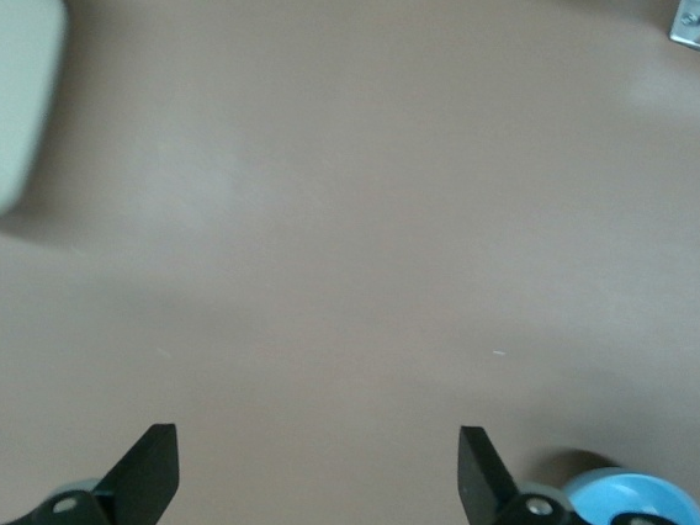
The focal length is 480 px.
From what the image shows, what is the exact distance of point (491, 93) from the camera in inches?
18.60

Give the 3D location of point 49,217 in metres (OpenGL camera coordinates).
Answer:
(-0.314, 0.047, -0.496)

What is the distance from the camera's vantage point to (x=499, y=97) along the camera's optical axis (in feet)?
1.549

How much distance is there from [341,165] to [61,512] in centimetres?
41.1

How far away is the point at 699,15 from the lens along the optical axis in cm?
45.4

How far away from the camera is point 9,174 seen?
0.463 m

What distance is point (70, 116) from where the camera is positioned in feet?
1.619

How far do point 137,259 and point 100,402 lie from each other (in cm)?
15.7

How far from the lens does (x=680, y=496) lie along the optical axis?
1.371ft

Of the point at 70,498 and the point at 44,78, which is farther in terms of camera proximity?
the point at 44,78

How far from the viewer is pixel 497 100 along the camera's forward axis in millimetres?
472

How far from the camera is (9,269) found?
50.0 cm

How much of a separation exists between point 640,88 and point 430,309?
0.296 m

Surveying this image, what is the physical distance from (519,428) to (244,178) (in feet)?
1.230

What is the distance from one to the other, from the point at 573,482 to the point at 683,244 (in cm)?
25.5

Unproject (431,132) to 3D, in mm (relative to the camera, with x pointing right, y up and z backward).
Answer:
(81, 129, -476)

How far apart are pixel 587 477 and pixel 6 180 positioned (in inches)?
24.76

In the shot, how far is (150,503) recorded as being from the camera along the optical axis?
0.130 meters

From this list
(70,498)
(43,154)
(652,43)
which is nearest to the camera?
(70,498)

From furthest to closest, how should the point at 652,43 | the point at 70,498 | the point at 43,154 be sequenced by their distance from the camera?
the point at 43,154 > the point at 652,43 > the point at 70,498

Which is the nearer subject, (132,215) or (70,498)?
(70,498)

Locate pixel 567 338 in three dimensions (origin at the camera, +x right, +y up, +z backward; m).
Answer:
(0.216, -0.075, -0.472)
